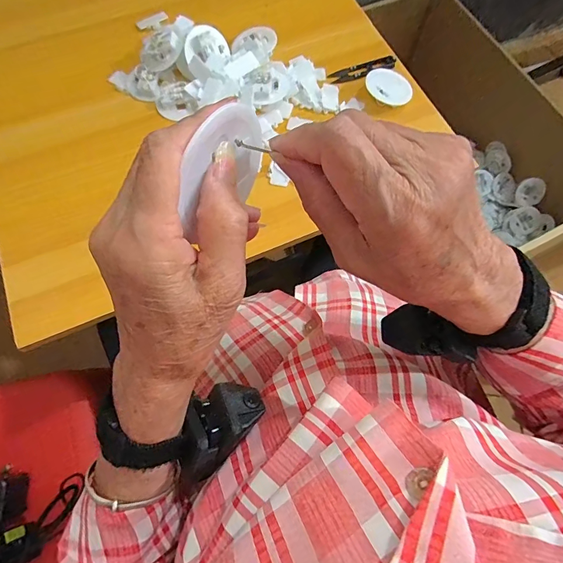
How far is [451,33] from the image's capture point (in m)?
0.951

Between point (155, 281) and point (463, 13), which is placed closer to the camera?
point (155, 281)

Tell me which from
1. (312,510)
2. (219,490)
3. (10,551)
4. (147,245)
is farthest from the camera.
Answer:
(10,551)

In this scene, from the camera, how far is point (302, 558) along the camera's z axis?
0.149 metres

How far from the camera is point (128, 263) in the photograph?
0.140 meters

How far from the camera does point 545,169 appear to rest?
0.926 m

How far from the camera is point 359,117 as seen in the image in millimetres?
160

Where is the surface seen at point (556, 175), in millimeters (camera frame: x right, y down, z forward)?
(679, -261, 905)

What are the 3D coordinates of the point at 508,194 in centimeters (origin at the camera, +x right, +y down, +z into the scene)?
(56.9, -21.8, 91.8)

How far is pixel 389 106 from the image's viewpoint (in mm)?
507

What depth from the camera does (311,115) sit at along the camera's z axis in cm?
50.9

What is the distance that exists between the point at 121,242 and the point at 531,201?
3.379 feet

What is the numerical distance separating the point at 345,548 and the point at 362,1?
3.551 ft

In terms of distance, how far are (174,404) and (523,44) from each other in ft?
5.169

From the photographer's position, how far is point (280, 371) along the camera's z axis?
0.258 metres

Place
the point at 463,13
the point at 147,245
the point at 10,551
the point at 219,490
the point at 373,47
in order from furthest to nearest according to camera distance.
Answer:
1. the point at 463,13
2. the point at 373,47
3. the point at 10,551
4. the point at 219,490
5. the point at 147,245

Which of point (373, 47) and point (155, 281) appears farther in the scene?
point (373, 47)

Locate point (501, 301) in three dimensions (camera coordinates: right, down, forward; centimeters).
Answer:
(12.0, 1.1, 19.9)

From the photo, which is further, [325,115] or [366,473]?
[325,115]

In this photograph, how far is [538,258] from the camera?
1192mm

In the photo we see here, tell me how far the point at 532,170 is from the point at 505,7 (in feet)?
1.813

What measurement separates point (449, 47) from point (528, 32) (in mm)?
429

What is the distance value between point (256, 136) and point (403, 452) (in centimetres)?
16.7
